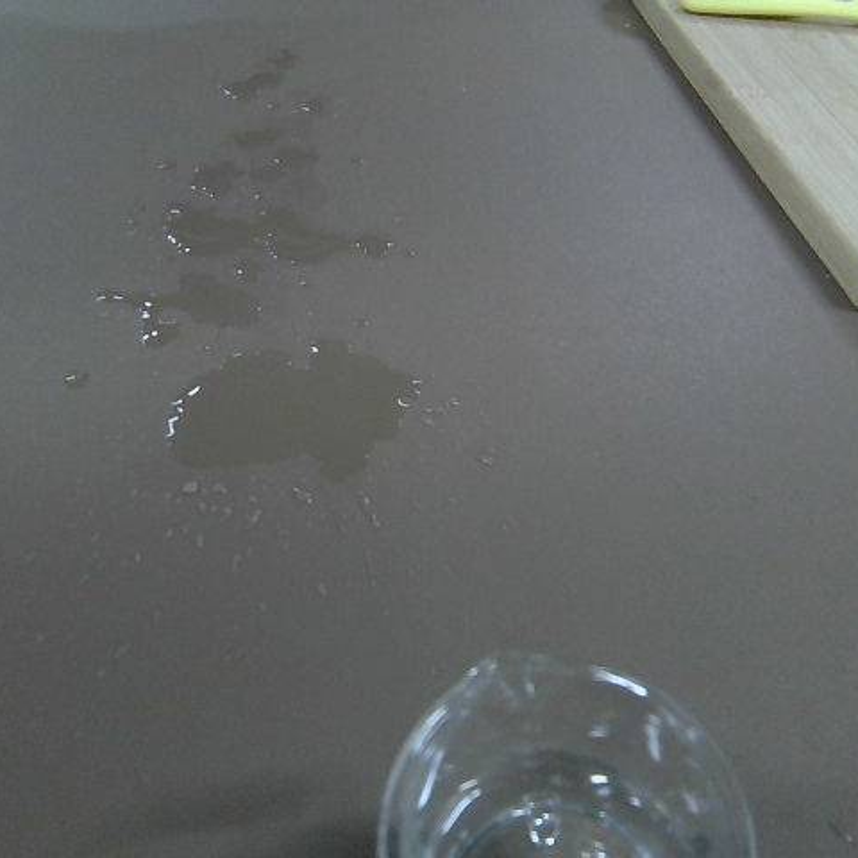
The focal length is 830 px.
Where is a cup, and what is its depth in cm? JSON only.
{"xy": [546, 758], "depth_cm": 16.9}
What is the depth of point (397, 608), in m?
0.221
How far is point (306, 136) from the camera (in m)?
0.384
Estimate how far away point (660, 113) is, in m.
0.415
